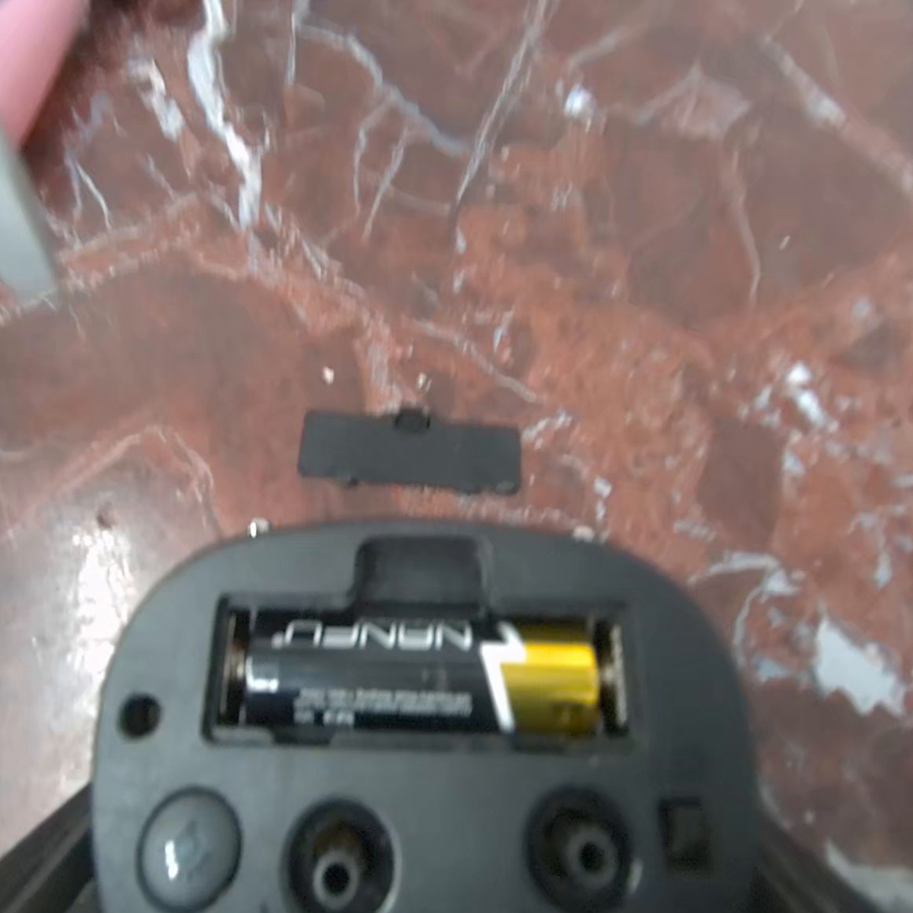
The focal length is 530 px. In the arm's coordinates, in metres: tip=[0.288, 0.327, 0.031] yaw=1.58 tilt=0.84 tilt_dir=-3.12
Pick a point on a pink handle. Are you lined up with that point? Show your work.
Pink handle: at (20, 37)
Where the gripper would land, going straight down: (407, 779)
Error right in the image ≈ -0.123 m
Error up in the image ≈ 0.192 m
Image right, in the arm's axes = (cos(yaw), sin(yaw)) = (cos(1.58), sin(1.58)) = (-0.009, 1.000)
Image up, in the arm's axes = (-sin(yaw), cos(yaw)) = (-1.000, -0.009)
Move = error right * image right + error up * image up = -0.123 * (-0.009, 1.000) + 0.192 * (-1.000, -0.009) = (-0.191, -0.125) m
New position = tip + move = (0.288, 0.327) + (-0.191, -0.125) = (0.097, 0.202) m
Distance to move = sqrt((-0.191)^2 + (-0.125)^2) = 0.228 m
Lined up (within 0.02 m)? 0.228 >= 0.02, so no
